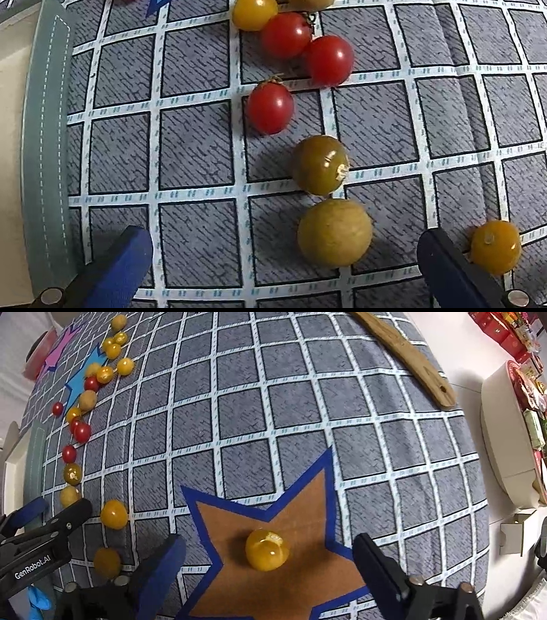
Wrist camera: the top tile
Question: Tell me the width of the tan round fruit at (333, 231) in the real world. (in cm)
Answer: 2.7 cm

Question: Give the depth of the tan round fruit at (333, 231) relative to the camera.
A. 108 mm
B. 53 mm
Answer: A

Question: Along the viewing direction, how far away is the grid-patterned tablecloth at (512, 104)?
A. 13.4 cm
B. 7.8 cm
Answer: A

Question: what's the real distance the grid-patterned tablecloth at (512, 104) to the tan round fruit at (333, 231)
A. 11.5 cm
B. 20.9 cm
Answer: A

